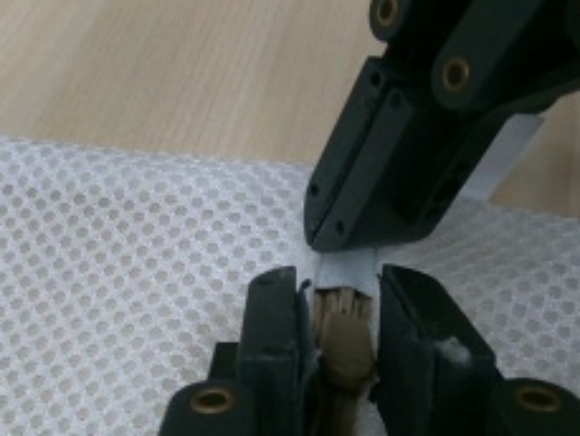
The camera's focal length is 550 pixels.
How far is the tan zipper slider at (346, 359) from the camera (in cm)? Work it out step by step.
True span ≈ 1.4 cm
Opposite edges: (346, 315), (346, 389)
Span in pixels = 389 − 315 = 74 px
Depth = focal length × true span ÷ span in pixels = 550 × 1.4 ÷ 74 = 10.4 cm
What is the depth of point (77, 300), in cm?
12.0
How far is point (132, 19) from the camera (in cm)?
16.7
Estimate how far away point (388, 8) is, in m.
0.094
